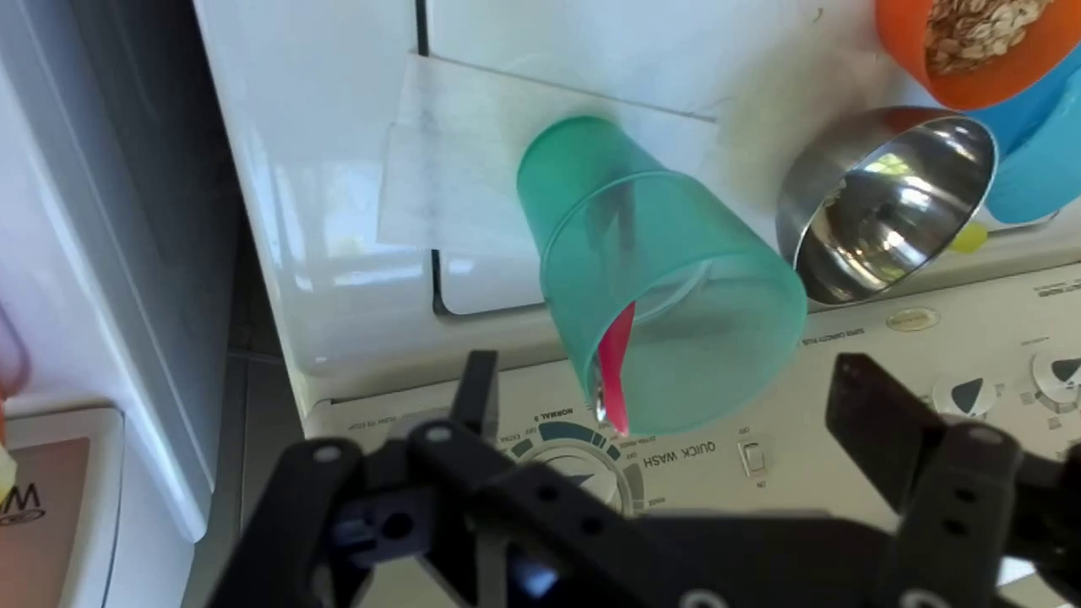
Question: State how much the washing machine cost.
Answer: Can't tell from the photo.

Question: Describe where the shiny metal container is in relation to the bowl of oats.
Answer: The shiny metal container is right next to the orange bowl of oats.

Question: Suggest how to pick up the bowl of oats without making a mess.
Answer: Keep the bowl level and lift it slowly so the oats don't spill.

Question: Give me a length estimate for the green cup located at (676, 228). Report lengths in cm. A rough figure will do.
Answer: 15 cm

